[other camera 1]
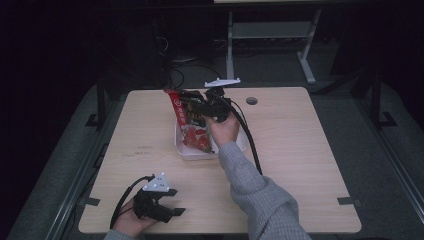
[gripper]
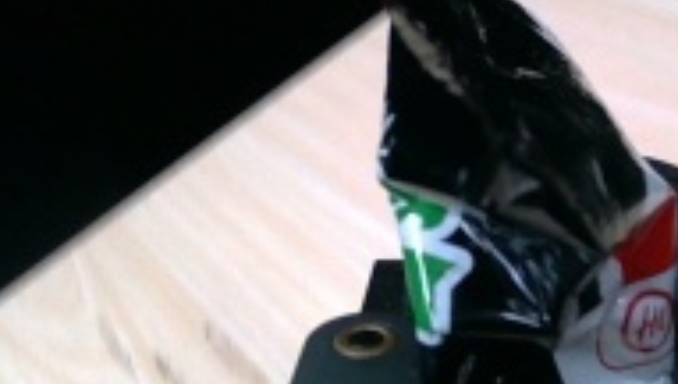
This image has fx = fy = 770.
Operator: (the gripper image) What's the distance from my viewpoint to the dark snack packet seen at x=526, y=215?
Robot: 68 millimetres
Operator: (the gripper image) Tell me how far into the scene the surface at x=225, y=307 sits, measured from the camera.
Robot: 376 millimetres
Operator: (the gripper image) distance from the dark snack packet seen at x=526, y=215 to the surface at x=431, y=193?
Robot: 9 millimetres
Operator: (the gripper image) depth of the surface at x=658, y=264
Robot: 71 millimetres
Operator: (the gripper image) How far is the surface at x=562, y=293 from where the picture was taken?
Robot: 68 millimetres
